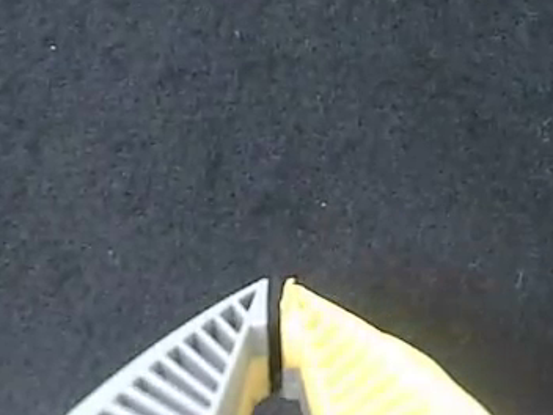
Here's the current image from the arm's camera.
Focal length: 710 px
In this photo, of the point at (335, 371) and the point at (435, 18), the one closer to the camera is the point at (335, 371).
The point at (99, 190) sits 16.6 cm from the camera.
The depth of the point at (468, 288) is 15.4 cm.
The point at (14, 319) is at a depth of 15.9 cm.
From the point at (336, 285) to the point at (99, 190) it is 5.8 cm.
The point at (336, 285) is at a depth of 15.6 cm.
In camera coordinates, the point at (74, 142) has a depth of 16.9 cm.
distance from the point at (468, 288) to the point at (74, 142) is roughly 9.6 cm
